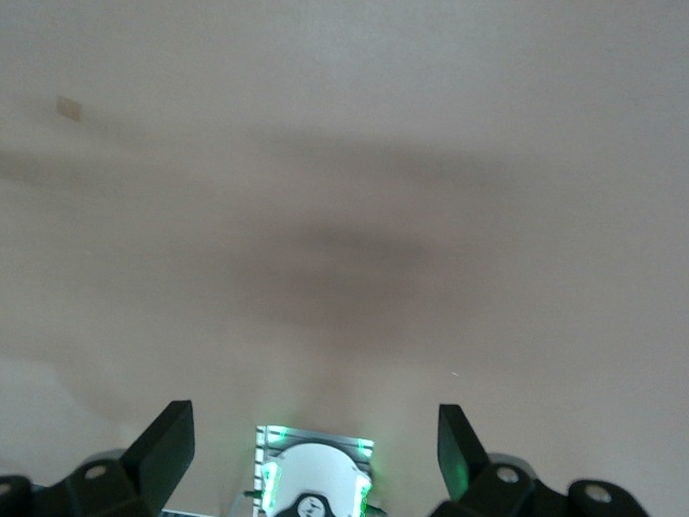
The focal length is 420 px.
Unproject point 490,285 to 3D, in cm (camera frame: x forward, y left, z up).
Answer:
(56.2, -19.3, -3.5)

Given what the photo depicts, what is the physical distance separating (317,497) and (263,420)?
0.484ft

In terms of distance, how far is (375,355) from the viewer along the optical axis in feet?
2.039

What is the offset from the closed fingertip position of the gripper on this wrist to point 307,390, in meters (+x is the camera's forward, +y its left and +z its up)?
(0.494, 0.052, -0.146)

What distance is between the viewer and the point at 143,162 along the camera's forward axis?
0.525 metres

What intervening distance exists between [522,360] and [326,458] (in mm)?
346

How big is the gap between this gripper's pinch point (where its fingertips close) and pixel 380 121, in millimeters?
394

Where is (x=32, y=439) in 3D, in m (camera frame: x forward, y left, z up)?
(0.748, 0.569, -0.326)

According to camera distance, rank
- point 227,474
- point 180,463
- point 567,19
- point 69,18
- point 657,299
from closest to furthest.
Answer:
point 180,463
point 567,19
point 69,18
point 657,299
point 227,474

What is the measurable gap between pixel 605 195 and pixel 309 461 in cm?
57.6

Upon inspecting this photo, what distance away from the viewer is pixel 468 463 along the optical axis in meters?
0.113

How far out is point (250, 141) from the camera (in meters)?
0.505

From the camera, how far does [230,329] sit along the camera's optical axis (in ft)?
2.032

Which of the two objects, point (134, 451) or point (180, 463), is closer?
point (134, 451)

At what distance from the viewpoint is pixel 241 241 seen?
1.837 ft

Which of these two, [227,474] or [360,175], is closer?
[360,175]

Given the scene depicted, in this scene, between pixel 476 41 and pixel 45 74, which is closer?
pixel 476 41

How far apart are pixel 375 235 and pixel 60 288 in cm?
47.0

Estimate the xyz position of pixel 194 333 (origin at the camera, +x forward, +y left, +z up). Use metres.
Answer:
(0.627, 0.231, -0.110)

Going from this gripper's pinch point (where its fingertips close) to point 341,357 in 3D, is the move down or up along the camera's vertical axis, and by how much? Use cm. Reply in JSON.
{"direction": "down", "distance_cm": 8.6}

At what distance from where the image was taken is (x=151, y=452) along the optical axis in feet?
0.383

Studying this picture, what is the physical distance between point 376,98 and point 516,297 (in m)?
0.321

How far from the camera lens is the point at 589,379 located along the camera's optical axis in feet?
2.012

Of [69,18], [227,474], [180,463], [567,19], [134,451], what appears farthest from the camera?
[227,474]

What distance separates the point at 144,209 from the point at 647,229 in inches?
25.44

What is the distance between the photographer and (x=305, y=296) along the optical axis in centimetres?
58.8

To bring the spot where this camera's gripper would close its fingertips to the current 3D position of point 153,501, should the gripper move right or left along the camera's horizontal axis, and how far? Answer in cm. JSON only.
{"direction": "left", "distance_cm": 4.7}
